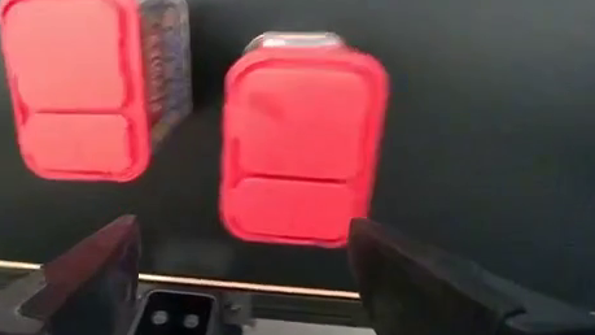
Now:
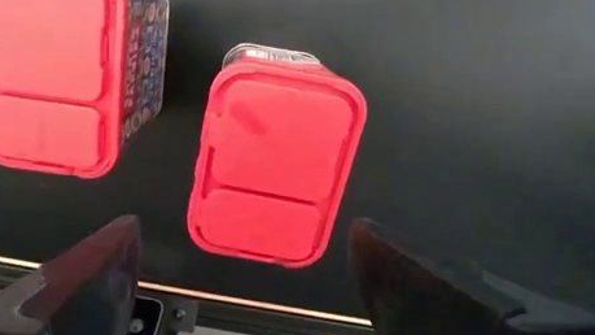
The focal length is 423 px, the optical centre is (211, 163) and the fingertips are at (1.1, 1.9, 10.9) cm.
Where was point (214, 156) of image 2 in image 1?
[239, 147]
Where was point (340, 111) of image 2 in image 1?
[359, 87]
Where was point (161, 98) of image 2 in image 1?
[190, 98]
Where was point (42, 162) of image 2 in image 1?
[81, 171]
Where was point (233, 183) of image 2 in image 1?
[260, 171]
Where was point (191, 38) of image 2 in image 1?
[214, 37]
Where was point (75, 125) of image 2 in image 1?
[106, 133]
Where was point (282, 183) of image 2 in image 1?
[309, 165]
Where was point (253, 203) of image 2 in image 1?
[282, 188]
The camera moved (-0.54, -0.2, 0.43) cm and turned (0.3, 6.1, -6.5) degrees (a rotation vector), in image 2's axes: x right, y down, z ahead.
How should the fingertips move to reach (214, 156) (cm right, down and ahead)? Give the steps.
Same point in image 1: (239, 147)
Lens distortion: small
With the camera's turn undone = (239, 147) rotated by (-0.3, -6.1, 6.5) degrees = (196, 150)
Parallax in x = 196 - 214 = -18 px
Pixels from centre = 196 - 211 = -15 px
Depth = (focal length * move right - pixels from centre * move ahead) / parallax = (423 * (-0.54) - (-15) * 0.43) / (-18) = (-228.42 - (-6.45)) / (-18) = -221.97 / (-18) = 12.3 cm
Right of the camera = (x - centre x) * depth / focal length = (214 - 211) * 12.3 / 423 = 0.1 cm
Down from the camera = (y - centre y) * depth / focal length = (156 - 163) * 12.3 / 423 = -0.2 cm
Offset = (right, down, depth) - fingertips = (0.1, -0.2, 12.3) - (1.1, 1.9, 10.9) = (-1.0, -2.1, 1.4) cm
Is that point where the fingertips would close? no
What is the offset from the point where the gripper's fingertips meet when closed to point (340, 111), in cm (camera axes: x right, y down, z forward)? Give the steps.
Same point in image 1: (359, 87)
Lens distortion: small
With the camera's turn undone = (359, 87) rotated by (-0.3, -6.1, 6.5) degrees = (317, 106)
Parallax in x = 317 - 340 = -23 px
Pixels from centre = 317 - 211 = 106 px
Depth = (focal length * move right - pixels from centre * move ahead) / parallax = (423 * (-0.54) - 106 * 0.43) / (-23) = (-228.42 - 45.58) / (-23) = -274 / (-23) = 11.9 cm
Right of the camera = (x - centre x) * depth / focal length = (340 - 211) * 11.9 / 423 = 3.6 cm
Down from the camera = (y - centre y) * depth / focal length = (111 - 163) * 11.9 / 423 = -1.5 cm
Offset = (right, down, depth) - fingertips = (3.6, -1.5, 11.9) - (1.1, 1.9, 10.9) = (2.5, -3.4, 1.0) cm
Is that point where the fingertips would close? no
